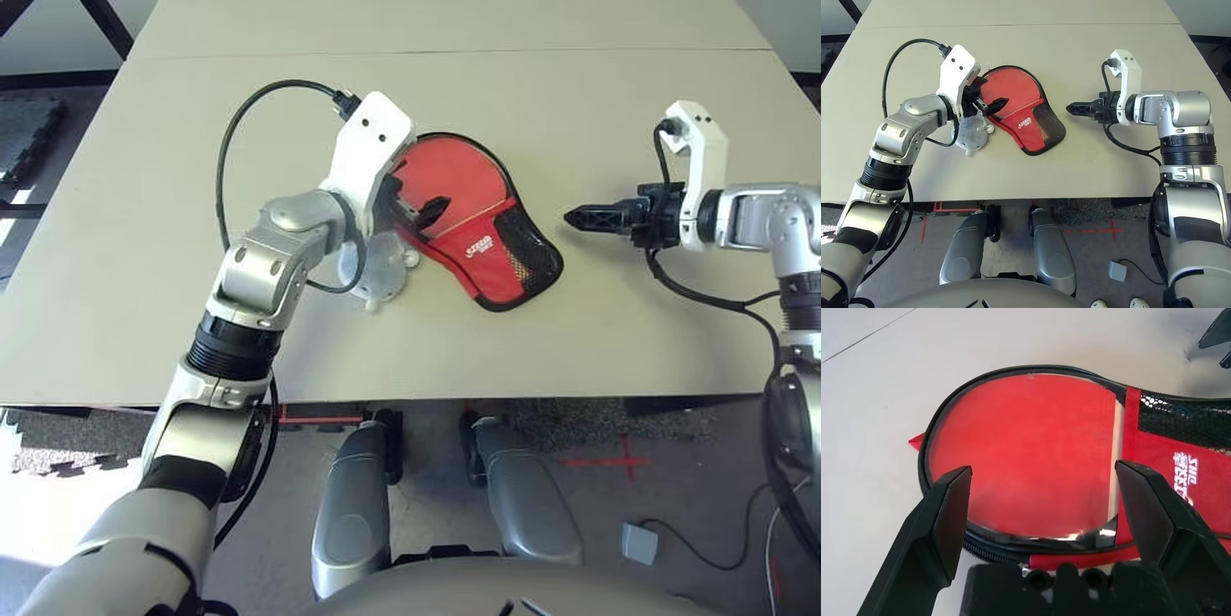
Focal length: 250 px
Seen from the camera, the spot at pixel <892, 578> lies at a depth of 65 mm.
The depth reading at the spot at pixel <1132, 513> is 106 mm.
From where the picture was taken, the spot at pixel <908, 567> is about 71 mm away.
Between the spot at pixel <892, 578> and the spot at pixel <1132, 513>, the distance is 89 mm.
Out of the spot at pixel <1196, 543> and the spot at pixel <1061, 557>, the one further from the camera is the spot at pixel <1061, 557>.
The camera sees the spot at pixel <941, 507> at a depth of 89 mm.
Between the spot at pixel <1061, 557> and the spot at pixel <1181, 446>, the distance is 114 mm.
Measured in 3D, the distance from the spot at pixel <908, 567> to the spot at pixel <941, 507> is 23 mm.
